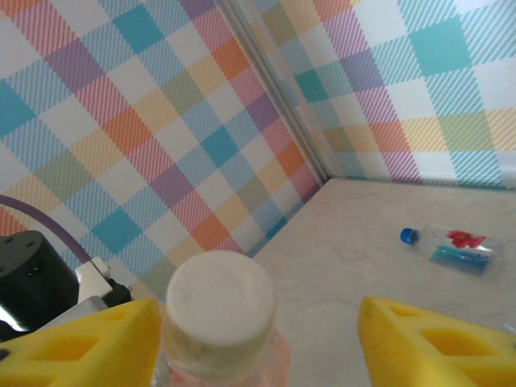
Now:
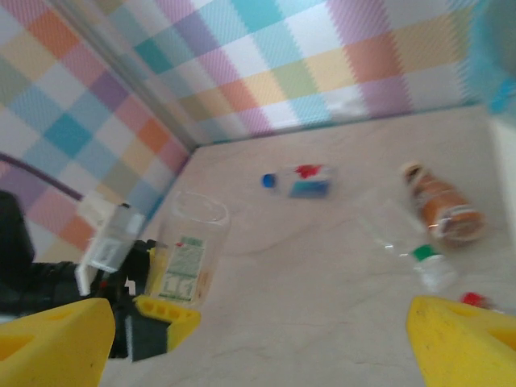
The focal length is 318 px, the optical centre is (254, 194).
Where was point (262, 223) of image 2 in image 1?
[391, 281]
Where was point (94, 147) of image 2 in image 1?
[238, 160]
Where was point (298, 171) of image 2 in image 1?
[450, 236]
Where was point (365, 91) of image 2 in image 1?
out of view
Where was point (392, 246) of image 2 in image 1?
out of view
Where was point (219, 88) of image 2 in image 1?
[371, 125]
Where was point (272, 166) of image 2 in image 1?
[414, 220]
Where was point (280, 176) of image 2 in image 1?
[423, 235]
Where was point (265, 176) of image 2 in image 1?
[405, 229]
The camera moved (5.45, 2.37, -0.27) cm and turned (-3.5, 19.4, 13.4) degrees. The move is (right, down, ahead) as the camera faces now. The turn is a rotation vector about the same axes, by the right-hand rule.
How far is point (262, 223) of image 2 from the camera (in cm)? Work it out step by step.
Match in image 1: (391, 281)
Lens distortion: small
With the camera's turn undone = (391, 281) rotated by (3.5, -19.4, -13.4) degrees = (288, 235)
Disparity in x = 288 − 262 = 26 px
Pixels from centre = 288 − 254 = 34 px
Depth = (focal length × move right − pixels from centre × move ahead) ÷ disparity = (318 × 5.45 − 34 × (-0.27)) ÷ 26 = (1733.1 − (-9.18)) ÷ 26 = 1742.28 ÷ 26 = 67.0 cm
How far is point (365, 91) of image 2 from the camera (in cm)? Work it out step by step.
Match in image 1: out of view, so can't triangulate
Estimated depth ≈ 65.5 cm
